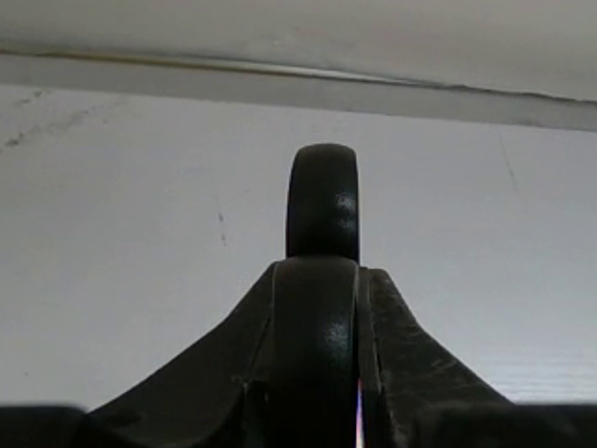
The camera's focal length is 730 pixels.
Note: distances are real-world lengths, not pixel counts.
(1) I'm wondering how far the point at x=584, y=381 is from the point at x=245, y=389.
Solution: 0.278 m.
(2) For the point at x=217, y=75 and the point at x=263, y=346, whose distance to the camera is larger?
Solution: The point at x=217, y=75.
(3) Next, the distance between the point at x=86, y=383 and the point at x=217, y=75.
Solution: 0.161 m.
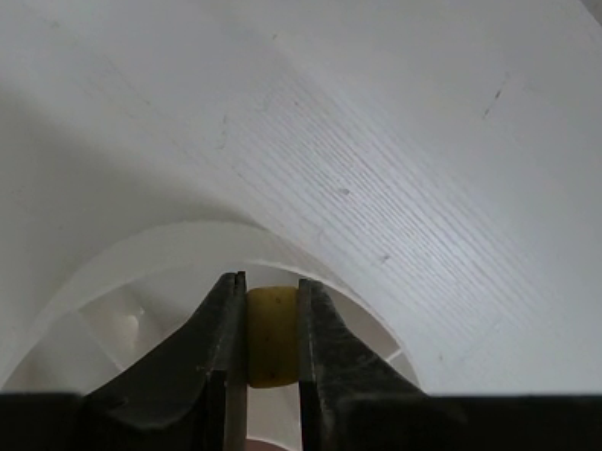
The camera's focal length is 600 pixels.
(4) I'm wondering how far the point at x=555, y=128 is from the point at x=108, y=69.
Solution: 0.215 m.
(5) For the point at x=387, y=354 and the point at x=243, y=47, whose distance to the camera is larger?
Solution: The point at x=243, y=47.
(6) Next, the distance between the point at x=343, y=35 and the point at x=561, y=275.
Solution: 0.171 m.
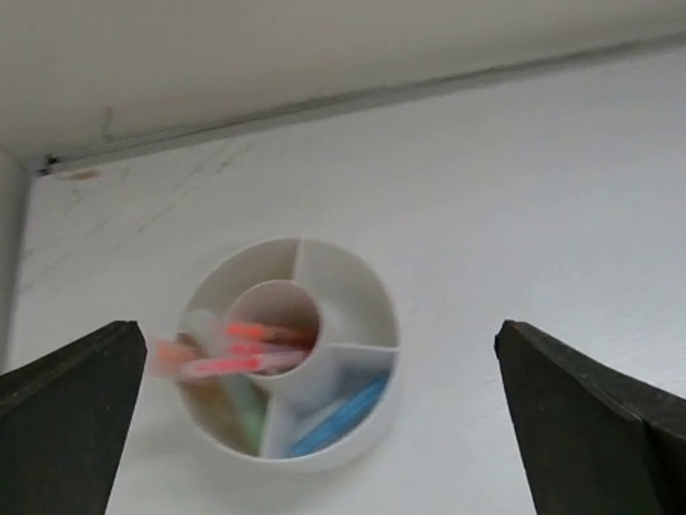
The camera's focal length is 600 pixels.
(7) I'm wondering how far the point at x=674, y=152 is from the point at x=125, y=508.
Solution: 0.523 m.
(8) For the point at x=527, y=58 and the point at x=674, y=152, whose distance to the camera is larger?
Solution: The point at x=527, y=58.
(9) Next, the distance between the point at x=366, y=461 and the point at x=90, y=444.
Solution: 0.332 m.
